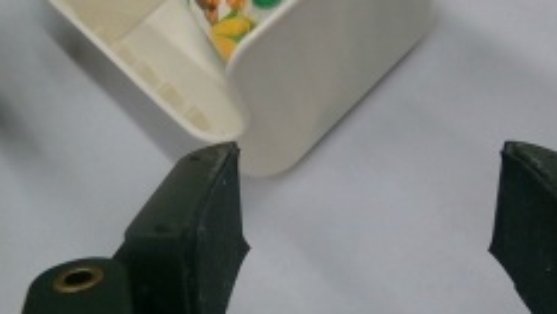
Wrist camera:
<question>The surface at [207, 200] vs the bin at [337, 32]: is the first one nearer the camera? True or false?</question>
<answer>true</answer>
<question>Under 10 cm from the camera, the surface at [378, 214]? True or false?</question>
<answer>false</answer>
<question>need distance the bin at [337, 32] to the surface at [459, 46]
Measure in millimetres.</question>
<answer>Best guess: 87 mm.</answer>
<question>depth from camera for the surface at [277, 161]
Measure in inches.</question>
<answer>Somewhere near 9.3 in.</answer>
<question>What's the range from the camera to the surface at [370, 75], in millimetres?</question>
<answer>The surface at [370, 75] sits about 242 mm away.</answer>
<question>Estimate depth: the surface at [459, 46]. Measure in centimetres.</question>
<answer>25.3 cm or so.</answer>
